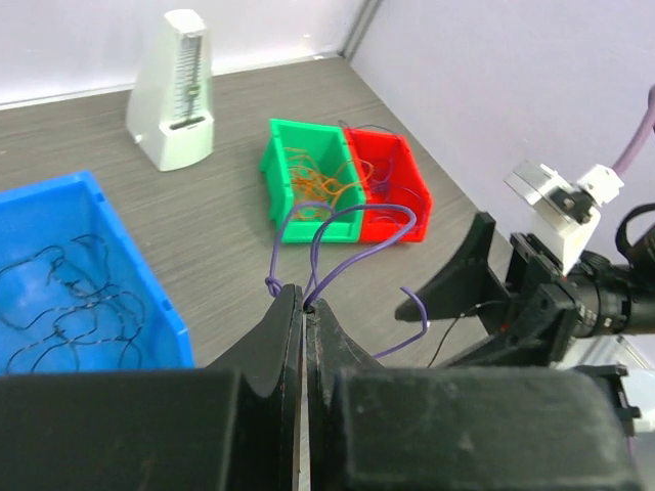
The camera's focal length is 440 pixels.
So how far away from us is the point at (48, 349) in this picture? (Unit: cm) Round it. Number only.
44
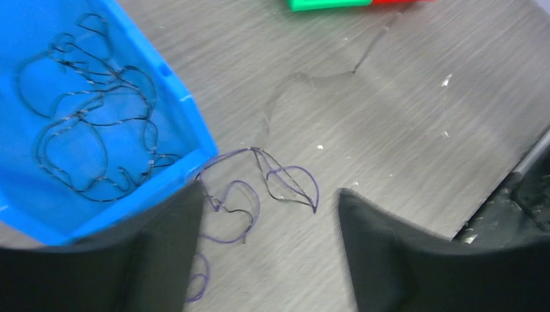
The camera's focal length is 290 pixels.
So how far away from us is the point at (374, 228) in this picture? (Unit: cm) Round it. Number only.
9
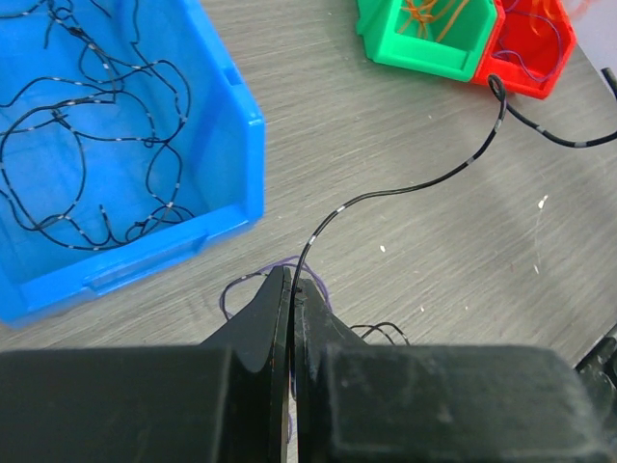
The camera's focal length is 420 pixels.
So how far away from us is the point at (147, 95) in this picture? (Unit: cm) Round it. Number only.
32
